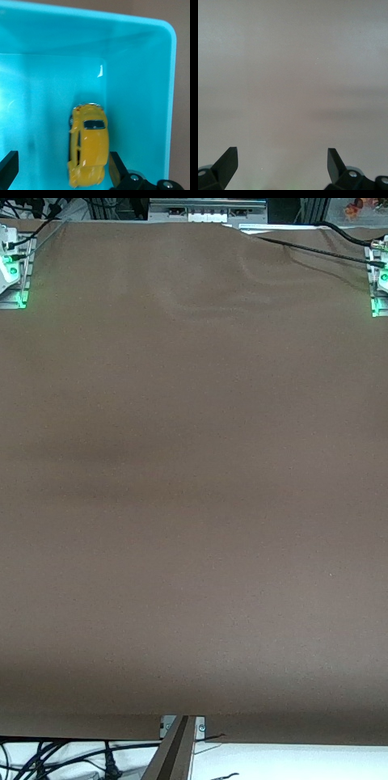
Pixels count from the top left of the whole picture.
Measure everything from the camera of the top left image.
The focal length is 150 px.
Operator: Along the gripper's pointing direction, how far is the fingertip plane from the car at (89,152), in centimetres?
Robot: 0.8
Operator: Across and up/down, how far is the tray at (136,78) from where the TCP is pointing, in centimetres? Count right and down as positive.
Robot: +7.0, -8.1
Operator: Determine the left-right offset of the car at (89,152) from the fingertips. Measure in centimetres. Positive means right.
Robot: +2.8
